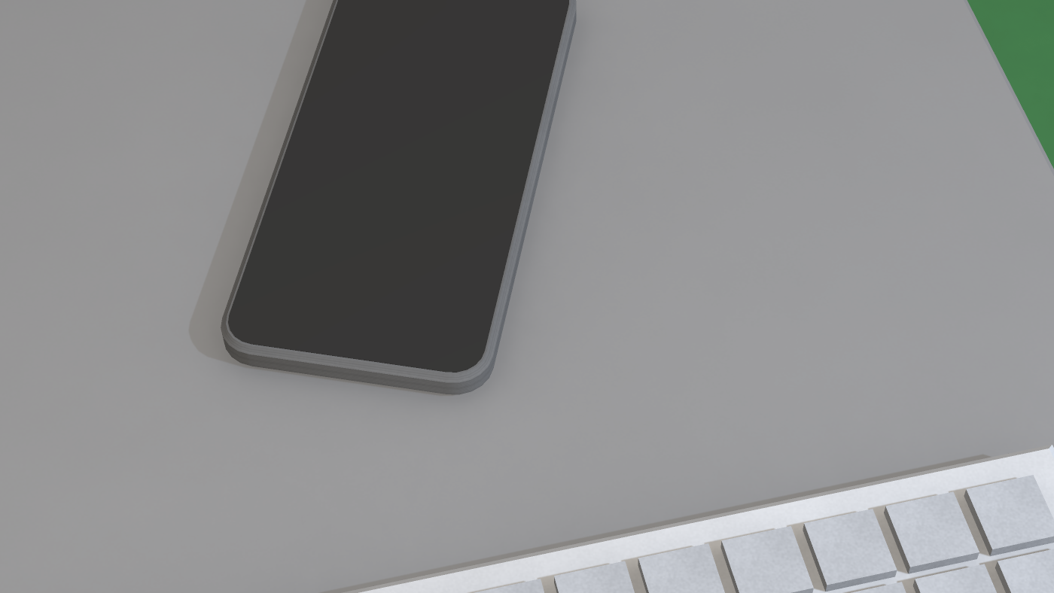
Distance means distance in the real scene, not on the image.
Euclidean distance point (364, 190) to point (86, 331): 3 in
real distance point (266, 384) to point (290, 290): 1 in
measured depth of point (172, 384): 19 in
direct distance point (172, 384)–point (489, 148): 4 in
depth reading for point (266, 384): 19 in
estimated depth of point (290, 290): 19 in
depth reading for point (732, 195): 20 in
